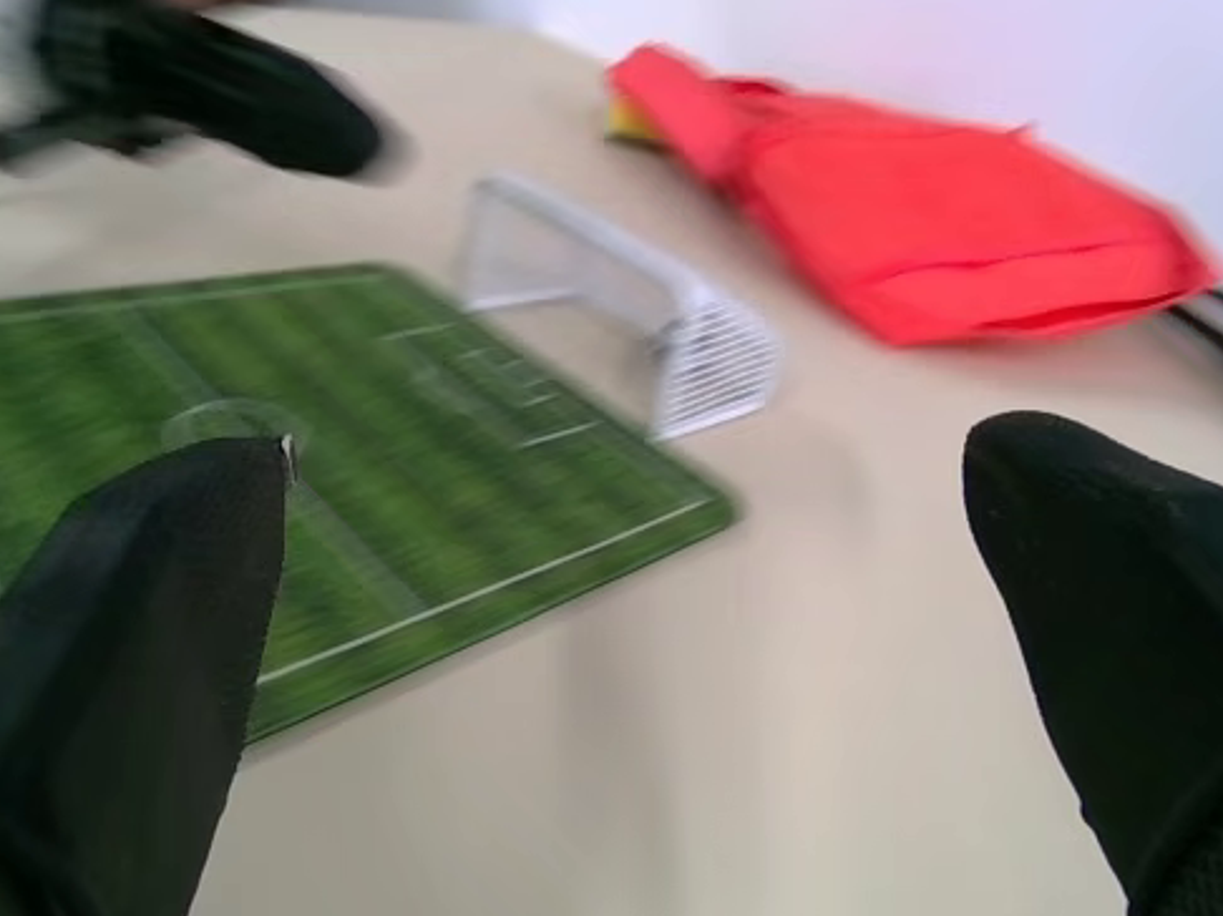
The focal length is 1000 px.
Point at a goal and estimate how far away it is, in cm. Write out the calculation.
Location: (534, 250)
Endpoints: (472, 214), (757, 409)
Size in pixels = sqrt((757 - 472)^2 + (409 - 214)^2) = 345 px
Physical size: about 12.7 cm
Distance = focal length * physical size / size in pixels = 1000 * 12.7 / 345 = 36.8 cm
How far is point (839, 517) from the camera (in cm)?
31.4
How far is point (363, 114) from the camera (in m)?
0.29
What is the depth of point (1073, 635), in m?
0.08
